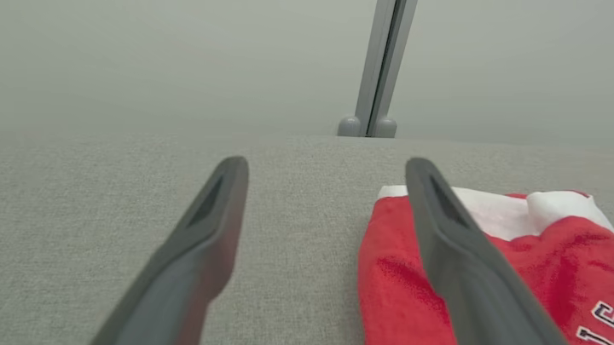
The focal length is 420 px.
### What's the camera's distance to point (477, 157)? No need to be exact.
Maybe 437 mm.

### Out of point (221, 47) and point (539, 227), which one is the farther away?
Point (221, 47) is farther.

### How far back from the lens is point (283, 330)? No need to be exact.
It's about 242 mm away.

### Give me the depth of point (584, 10). No need to be exact.
Roughly 659 mm from the viewpoint.

### How far does point (93, 21) lie from the point of view of this shot? No need to be exact.
That's 611 mm.

### Give me the range from the camera to point (544, 125). No need to be exact.
Depth: 800 mm.

